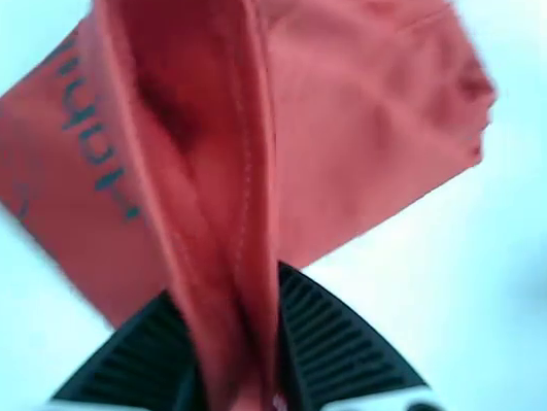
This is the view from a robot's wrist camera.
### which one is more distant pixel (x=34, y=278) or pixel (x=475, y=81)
Pixel (x=34, y=278)

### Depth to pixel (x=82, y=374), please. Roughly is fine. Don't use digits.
Eighty-seven millimetres

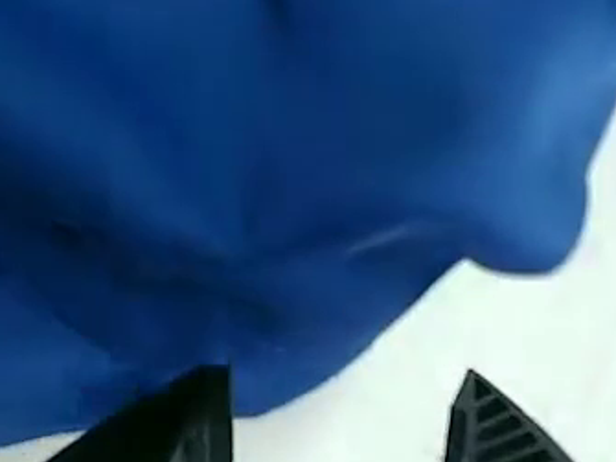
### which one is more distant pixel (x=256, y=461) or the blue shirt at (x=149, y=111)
Pixel (x=256, y=461)

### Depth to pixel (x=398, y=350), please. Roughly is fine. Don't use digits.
One hundred fifty-three millimetres

